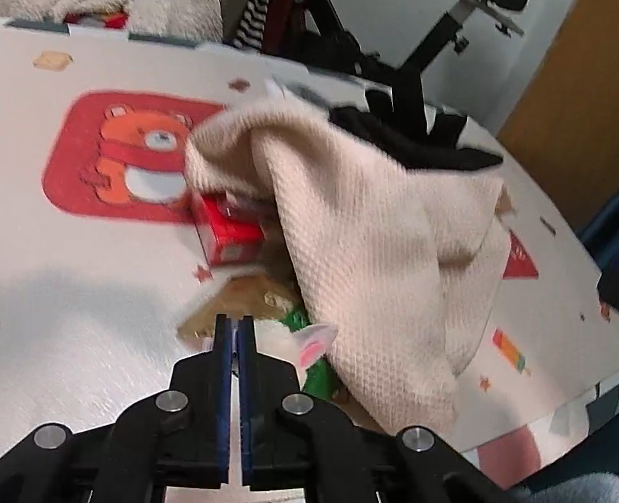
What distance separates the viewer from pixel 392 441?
0.254 feet

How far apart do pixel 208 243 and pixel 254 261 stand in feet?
0.108

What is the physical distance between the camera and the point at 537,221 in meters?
0.508

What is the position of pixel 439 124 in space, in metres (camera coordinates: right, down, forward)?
(0.110, -0.101, 0.298)

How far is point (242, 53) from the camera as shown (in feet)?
1.667

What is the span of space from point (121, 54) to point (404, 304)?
1.379 ft

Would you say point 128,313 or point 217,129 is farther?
point 217,129

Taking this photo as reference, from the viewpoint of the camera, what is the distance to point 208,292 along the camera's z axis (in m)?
0.231

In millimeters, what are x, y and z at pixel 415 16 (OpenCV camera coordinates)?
(401, -778, 1133)

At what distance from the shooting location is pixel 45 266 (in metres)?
0.192

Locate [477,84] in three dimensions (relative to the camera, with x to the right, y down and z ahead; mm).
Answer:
(603, -546, 1174)

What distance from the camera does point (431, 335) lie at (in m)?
0.201

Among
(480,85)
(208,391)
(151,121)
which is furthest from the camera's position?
(480,85)

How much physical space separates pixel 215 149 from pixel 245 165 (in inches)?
0.88

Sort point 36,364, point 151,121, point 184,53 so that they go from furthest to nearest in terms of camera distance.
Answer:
point 184,53, point 151,121, point 36,364

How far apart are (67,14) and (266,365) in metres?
0.809

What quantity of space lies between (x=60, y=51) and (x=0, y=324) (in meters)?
0.360

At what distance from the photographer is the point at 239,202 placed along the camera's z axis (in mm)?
241

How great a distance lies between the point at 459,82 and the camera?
1199 mm

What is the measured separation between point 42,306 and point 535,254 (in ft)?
1.663

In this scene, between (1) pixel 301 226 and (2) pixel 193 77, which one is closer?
(1) pixel 301 226

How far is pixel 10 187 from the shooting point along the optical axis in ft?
0.693

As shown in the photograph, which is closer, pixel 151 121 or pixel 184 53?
pixel 151 121
